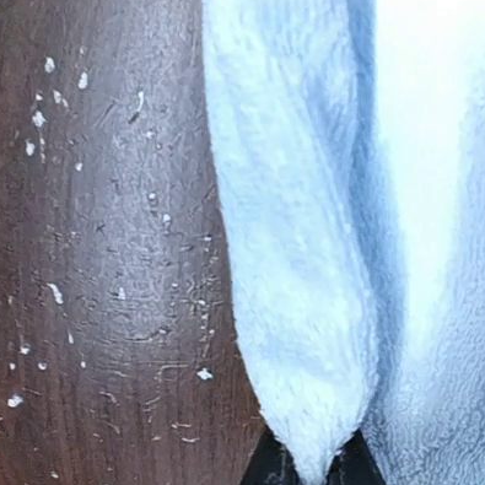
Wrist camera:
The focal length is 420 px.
How much should the hand move in the plane normal to the approach direction to point right at the towel at [451, 129]? I need it in cm. Positive means left and down.
Answer:
(-2.9, -6.7)
Report the distance the towel at [451, 129] lies ahead of the fingertips along the gripper's heading. I need it in cm.
Answer:
2.0
